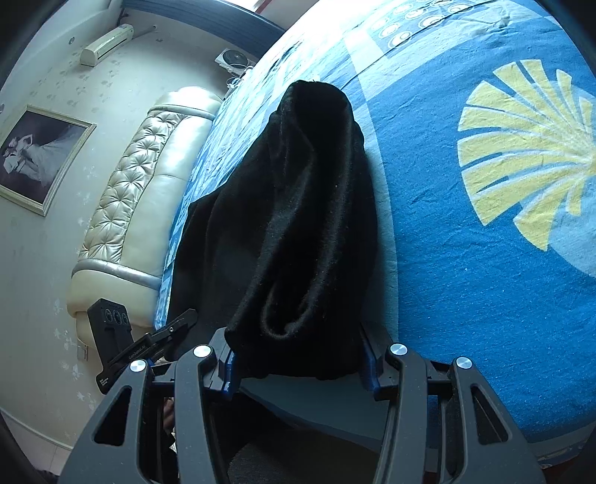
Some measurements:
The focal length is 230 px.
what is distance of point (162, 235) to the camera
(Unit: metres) 1.083 metres or so.
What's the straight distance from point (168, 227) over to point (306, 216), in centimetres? It's about 126.6 centimetres.
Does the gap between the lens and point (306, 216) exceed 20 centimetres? No
